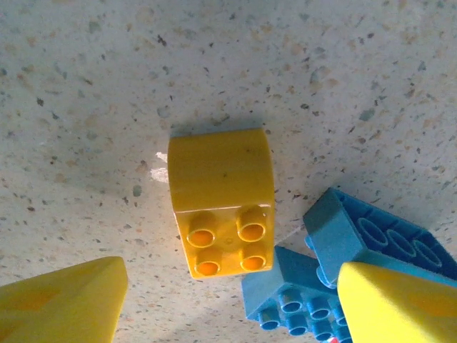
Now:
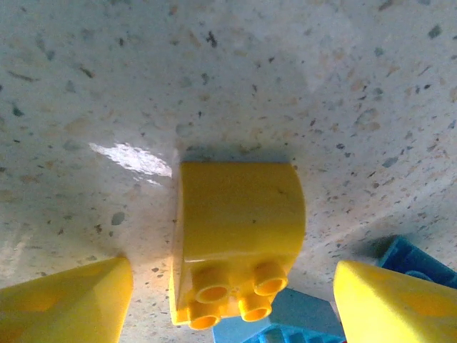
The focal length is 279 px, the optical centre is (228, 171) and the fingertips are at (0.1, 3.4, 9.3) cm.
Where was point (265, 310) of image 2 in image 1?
[262, 260]
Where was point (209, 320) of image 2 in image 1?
[212, 267]
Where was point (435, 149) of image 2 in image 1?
[416, 94]
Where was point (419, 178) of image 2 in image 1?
[411, 127]
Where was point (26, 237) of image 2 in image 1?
[79, 210]
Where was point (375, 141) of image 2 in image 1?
[340, 96]
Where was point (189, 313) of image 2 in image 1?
[195, 261]
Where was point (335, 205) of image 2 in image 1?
[325, 165]
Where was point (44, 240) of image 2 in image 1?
[92, 211]
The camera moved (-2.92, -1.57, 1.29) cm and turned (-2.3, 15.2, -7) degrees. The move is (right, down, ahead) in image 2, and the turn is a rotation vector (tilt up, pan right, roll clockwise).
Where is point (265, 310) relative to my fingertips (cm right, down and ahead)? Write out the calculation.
Same point in image 1: (262, 260)
Lens distortion: small
With the camera's turn undone = (262, 260) rotated by (2.3, -15.2, 7) degrees = (177, 247)
Disparity in x = 177 − 265 = -88 px
Pixels from centre = 177 − 228 = -51 px
Depth = (focal length × move right − pixels from centre × move ahead) / disparity = (279 × (-2.92) − (-51) × 1.29) / (-88) = (-814.68 − (-65.79)) / (-88) = -748.89 / (-88) = 8.5 cm
Right of the camera = (x − centre x) × depth / focal length = (265 − 228) × 8.5 / 279 = 1.1 cm
Down from the camera = (y − centre y) × depth / focal length = (310 − 171) × 8.5 / 279 = 4.2 cm
From the fingertips = (right, down, depth) − fingertips = (1.1, 4.2, 8.5) − (0.1, 3.4, 9.3) = (1.0, 0.8, -0.8) cm
Between the fingers? yes
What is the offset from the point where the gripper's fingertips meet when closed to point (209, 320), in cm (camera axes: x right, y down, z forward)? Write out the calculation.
Same point in image 1: (212, 267)
Lens distortion: small
With the camera's turn undone = (212, 267) rotated by (2.3, -15.2, 7) degrees = (124, 252)
Disparity in x = 124 − 209 = -85 px
Pixels from centre = 124 − 228 = -104 px
Depth = (focal length × move right − pixels from centre × move ahead) / disparity = (279 × (-2.92) − (-104) × 1.29) / (-85) = (-814.68 − (-134.16)) / (-85) = -680.52 / (-85) = 8.0 cm
Right of the camera = (x − centre x) × depth / focal length = (209 − 228) × 8.0 / 279 = -0.5 cm
Down from the camera = (y − centre y) × depth / focal length = (320 − 171) × 8.0 / 279 = 4.3 cm
From the fingertips = (right, down, depth) − fingertips = (-0.5, 4.3, 8.0) − (0.1, 3.4, 9.3) = (-0.6, 0.9, -1.3) cm
Between the fingers? yes
